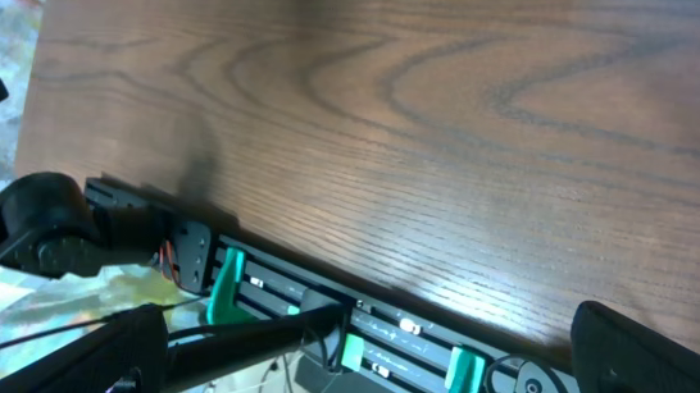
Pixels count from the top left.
Distance of the spot at pixel column 67, row 33 from the lens?
=> 71.8 centimetres
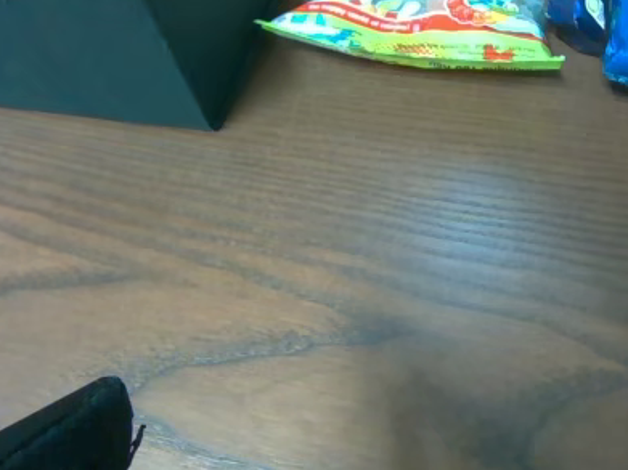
Distance of the spot at pixel column 198, row 116 from the lens?
=> 24.7 centimetres
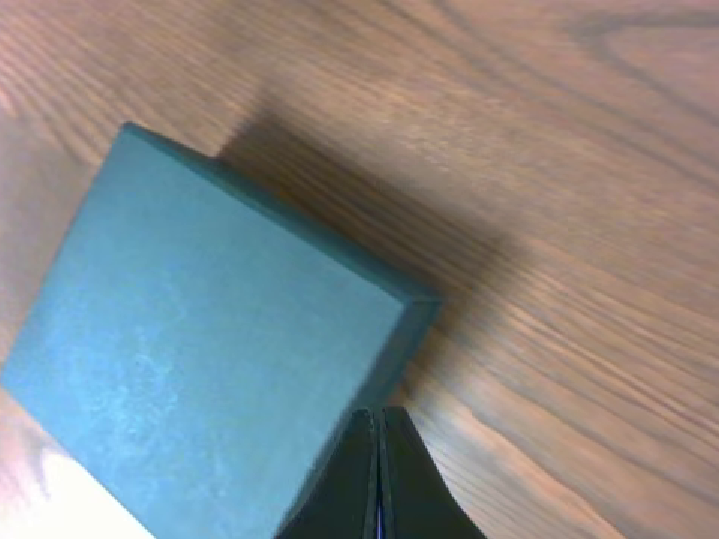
Distance of the spot at pixel column 586, row 159 from the lens?
=> 27.1 centimetres
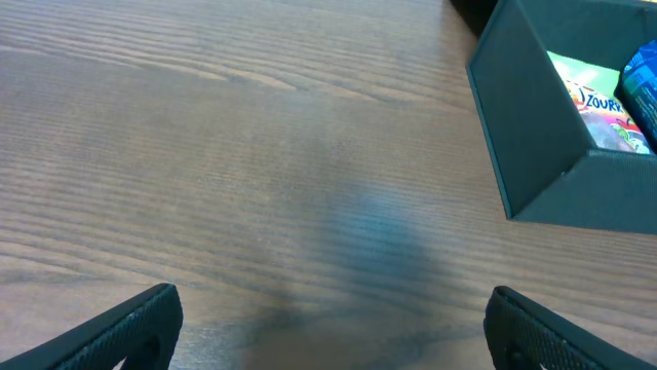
Distance of the spot at pixel column 368, row 339 from the lens?
=> 18.6 centimetres
